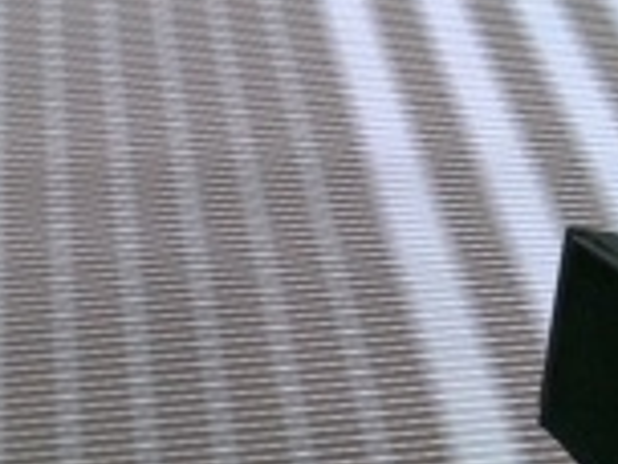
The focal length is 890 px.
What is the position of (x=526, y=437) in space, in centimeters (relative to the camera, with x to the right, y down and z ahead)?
(3.6, 3.5, 15.7)

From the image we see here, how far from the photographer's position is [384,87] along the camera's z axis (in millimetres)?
198

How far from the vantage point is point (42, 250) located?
0.162 meters

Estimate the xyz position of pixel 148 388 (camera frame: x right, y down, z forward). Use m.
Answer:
(-0.028, 0.027, 0.150)

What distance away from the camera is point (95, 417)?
0.146m

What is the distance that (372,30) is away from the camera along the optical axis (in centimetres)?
20.7

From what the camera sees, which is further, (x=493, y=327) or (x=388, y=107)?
(x=388, y=107)

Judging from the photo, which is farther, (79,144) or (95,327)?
(79,144)

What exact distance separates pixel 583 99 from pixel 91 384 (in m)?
0.123

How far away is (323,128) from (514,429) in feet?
0.232

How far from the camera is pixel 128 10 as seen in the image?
0.200 metres

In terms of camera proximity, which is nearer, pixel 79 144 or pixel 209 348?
pixel 209 348

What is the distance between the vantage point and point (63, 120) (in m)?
0.180

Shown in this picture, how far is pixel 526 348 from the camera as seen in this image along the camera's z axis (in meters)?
0.167

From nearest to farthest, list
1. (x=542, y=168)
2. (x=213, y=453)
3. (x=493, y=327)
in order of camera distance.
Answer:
(x=213, y=453) < (x=493, y=327) < (x=542, y=168)

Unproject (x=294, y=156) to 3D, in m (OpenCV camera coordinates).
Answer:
(-0.004, -0.015, 0.183)

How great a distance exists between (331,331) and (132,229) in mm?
42

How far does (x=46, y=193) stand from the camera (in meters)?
0.169

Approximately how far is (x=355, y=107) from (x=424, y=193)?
25mm

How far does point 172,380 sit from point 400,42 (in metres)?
0.098

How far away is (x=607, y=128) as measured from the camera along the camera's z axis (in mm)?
200

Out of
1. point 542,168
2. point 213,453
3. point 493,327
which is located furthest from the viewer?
point 542,168
